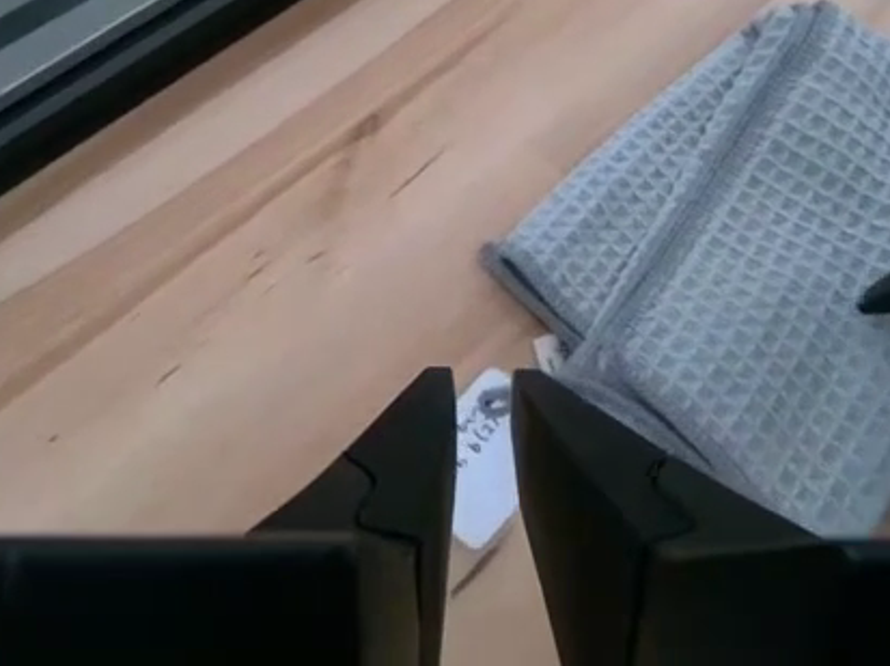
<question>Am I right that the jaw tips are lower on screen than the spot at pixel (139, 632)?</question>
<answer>No.</answer>
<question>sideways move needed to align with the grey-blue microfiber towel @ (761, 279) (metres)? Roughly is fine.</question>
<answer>To be in line with the grey-blue microfiber towel @ (761, 279), the fingertips should slide 0.11 m to the right.</answer>
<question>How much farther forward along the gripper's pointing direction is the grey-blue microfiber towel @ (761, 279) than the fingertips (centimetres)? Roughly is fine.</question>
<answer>The gripper's remaining advance to be level with the grey-blue microfiber towel @ (761, 279) is 13 cm.</answer>
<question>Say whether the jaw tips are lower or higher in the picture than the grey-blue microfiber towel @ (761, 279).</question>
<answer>The jaw tips are lower in the picture.</answer>
